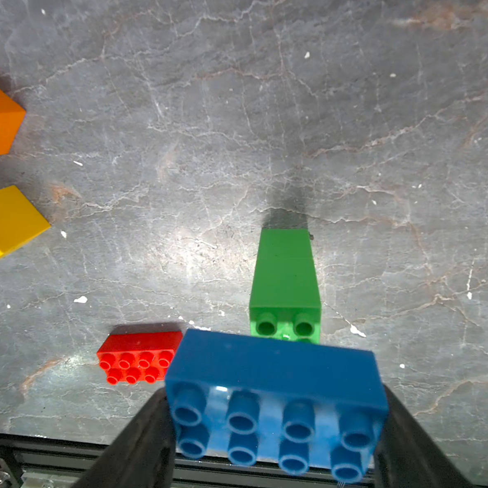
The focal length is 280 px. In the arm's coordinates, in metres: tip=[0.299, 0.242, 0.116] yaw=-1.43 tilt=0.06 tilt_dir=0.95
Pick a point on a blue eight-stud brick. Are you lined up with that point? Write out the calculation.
Blue eight-stud brick: pixel (276, 382)
Spot straight below the gripper: (274, 400)
Error right in the image ≈ 0.001 m
Error up in the image ≈ 0.019 m
Image right, in the arm's axes = (cos(yaw), sin(yaw)) = (cos(-1.43), sin(-1.43)) = (0.140, -0.990)
Image up, in the arm's axes = (-sin(yaw), cos(yaw)) = (0.990, 0.140)
Move = error right * image right + error up * image up = 0.001 * (0.140, -0.990) + 0.019 * (0.990, 0.140) = (0.019, 0.002) m
Goal = tip + move = (0.299, 0.242) + (0.019, 0.002) = (0.318, 0.244) m
Distance to move = sqrt(0.019^2 + 0.002^2) = 0.019 m
Lined up (within 0.02 m)? 0.019 < 0.02, so yes
